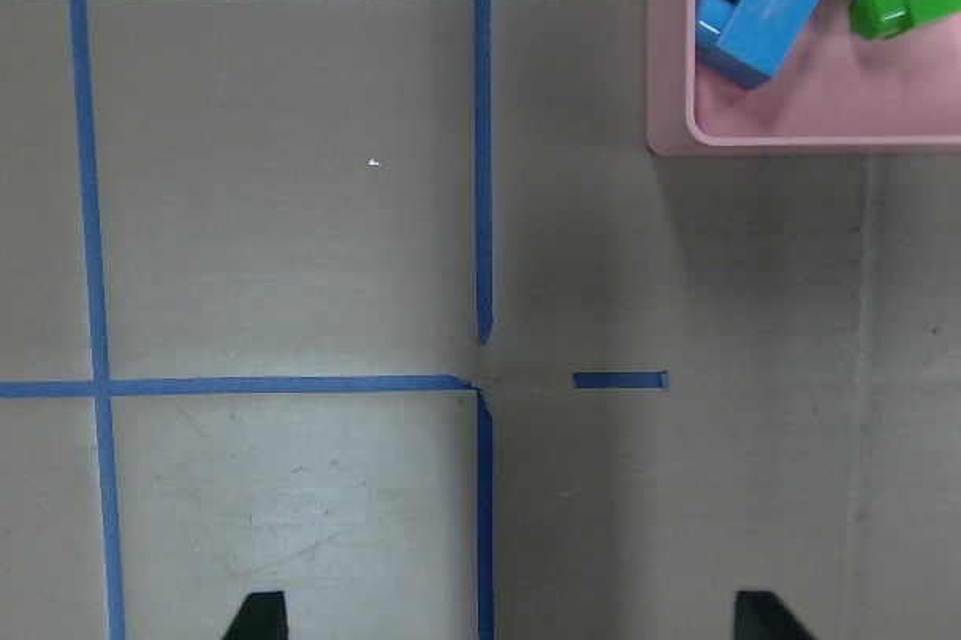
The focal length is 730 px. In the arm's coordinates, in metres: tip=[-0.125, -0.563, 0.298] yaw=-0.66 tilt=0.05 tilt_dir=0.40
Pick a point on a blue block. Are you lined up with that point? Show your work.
Blue block: at (763, 10)
Where the gripper would land: (469, 398)
Offset right in the image ≈ 0.167 m
Offset up in the image ≈ 0.219 m
Image right, in the arm's axes = (cos(yaw), sin(yaw)) = (cos(-0.66), sin(-0.66)) = (0.790, -0.613)
Image up, in the arm's axes = (-sin(yaw), cos(yaw)) = (0.613, 0.790)
Move = offset right * image right + offset up * image up = 0.167 * (0.790, -0.613) + 0.219 * (0.613, 0.790) = (0.266, 0.071) m
Goal = tip + move = (-0.125, -0.563) + (0.266, 0.071) = (0.141, -0.492) m
Length of the move = sqrt(0.266^2 + 0.071^2) = 0.275 m
Lined up (within 0.02 m)? 0.275 >= 0.02, so no
